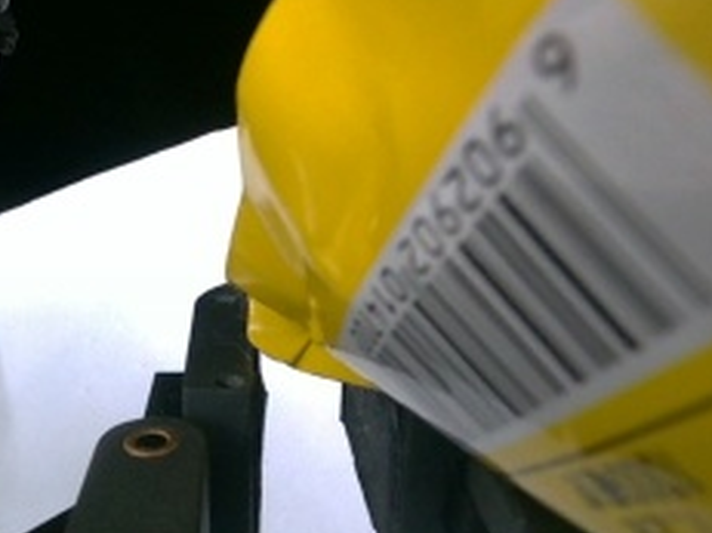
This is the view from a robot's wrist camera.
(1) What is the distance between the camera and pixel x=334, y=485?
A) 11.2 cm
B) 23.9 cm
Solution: B
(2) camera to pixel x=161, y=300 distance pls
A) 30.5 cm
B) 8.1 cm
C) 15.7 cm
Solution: A
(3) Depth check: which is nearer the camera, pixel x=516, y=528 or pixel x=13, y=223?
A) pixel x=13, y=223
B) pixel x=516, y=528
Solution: B
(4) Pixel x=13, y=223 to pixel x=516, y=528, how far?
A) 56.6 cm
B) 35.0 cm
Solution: B
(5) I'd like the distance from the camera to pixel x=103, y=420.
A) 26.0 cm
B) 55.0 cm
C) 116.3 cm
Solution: A
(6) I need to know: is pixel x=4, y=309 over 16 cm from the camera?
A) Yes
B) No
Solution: A
